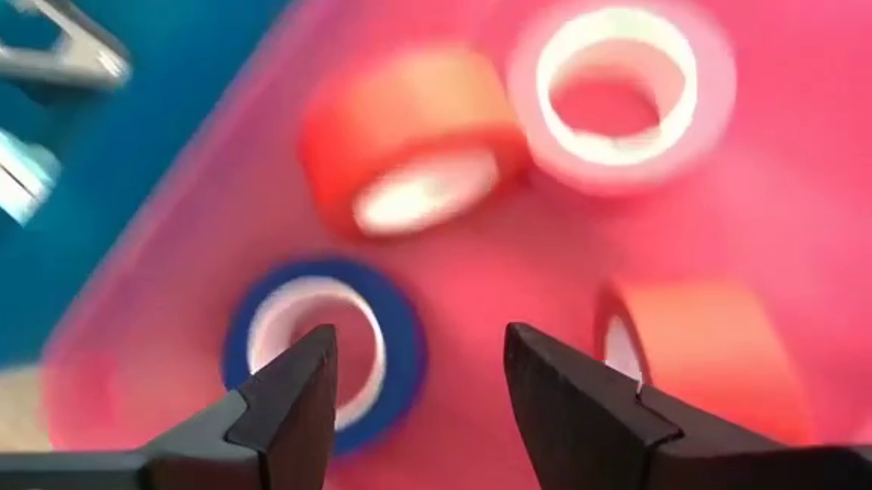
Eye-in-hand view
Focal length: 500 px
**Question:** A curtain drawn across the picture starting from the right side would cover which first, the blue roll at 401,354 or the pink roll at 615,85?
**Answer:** the pink roll

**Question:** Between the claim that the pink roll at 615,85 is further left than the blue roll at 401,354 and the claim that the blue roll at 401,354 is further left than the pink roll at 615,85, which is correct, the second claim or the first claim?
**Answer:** the second claim

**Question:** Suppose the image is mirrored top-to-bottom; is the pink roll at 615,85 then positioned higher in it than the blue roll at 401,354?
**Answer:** no

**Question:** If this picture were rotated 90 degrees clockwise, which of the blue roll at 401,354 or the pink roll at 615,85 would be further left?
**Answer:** the blue roll

